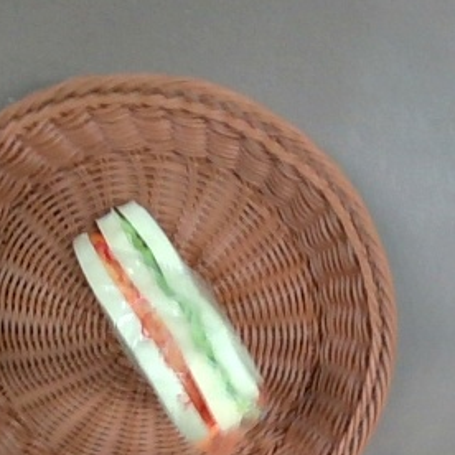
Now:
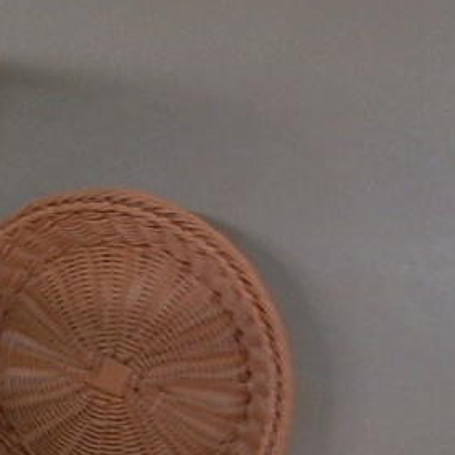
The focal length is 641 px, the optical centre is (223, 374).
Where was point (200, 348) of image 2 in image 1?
[265, 301]
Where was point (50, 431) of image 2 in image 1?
[53, 393]
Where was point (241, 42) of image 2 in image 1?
out of view
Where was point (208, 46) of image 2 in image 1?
out of view
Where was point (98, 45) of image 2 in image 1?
out of view
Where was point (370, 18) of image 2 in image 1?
out of view
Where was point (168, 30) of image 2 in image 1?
out of view
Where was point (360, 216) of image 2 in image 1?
out of view
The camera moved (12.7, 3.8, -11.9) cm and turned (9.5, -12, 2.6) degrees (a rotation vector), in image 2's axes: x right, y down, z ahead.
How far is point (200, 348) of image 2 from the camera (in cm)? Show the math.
Match in image 1: (265, 301)
Lens distortion: small
Without the rotation = (265, 301) rotated by (-9.5, 12, -2.6) degrees = (402, 402)
Parallax in x = 402 - 200 = 202 px
Pixels from centre = 402 - 223 = 179 px
Depth = (focal length * move right - pixels from centre * move ahead) / parallax = (641 * 12.7 - 179 * (-11.9)) / 202 = (8140.7 - (-2130.1)) / 202 = 10270.8 / 202 = 50.8 cm
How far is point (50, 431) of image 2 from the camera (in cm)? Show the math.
Match in image 1: (53, 393)
Lens distortion: small
Without the rotation = (53, 393) rotated by (-9.5, 12, -2.6) degrees = (193, 503)
Parallax in x = 193 - 50 = 143 px
Pixels from centre = 193 - 223 = -30 px
Depth = (focal length * move right - pixels from centre * move ahead) / parallax = (641 * 12.7 - (-30) * (-11.9)) / 143 = (8140.7 - 357) / 143 = 7783.7 / 143 = 54.4 cm
